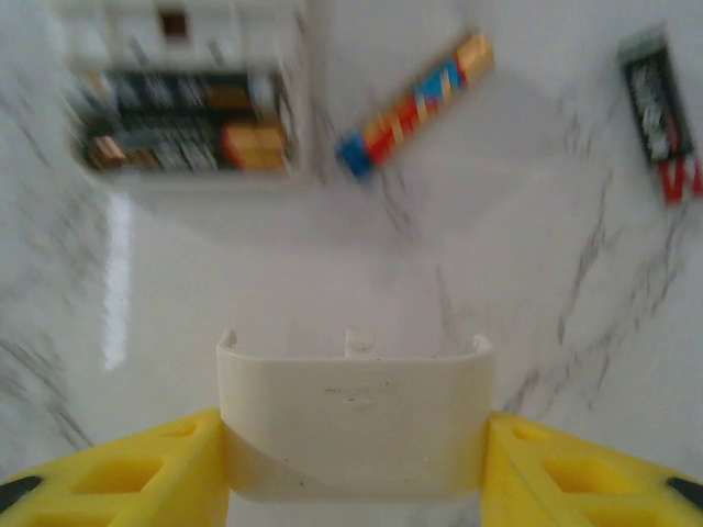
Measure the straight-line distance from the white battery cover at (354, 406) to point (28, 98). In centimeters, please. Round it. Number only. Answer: 10
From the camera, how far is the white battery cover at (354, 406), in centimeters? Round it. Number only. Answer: 8
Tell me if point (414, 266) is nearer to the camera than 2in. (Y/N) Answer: N.
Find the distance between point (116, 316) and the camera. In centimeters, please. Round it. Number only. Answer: 11
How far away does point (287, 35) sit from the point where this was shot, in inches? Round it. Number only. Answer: 3
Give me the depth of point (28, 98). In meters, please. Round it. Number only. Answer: 0.10
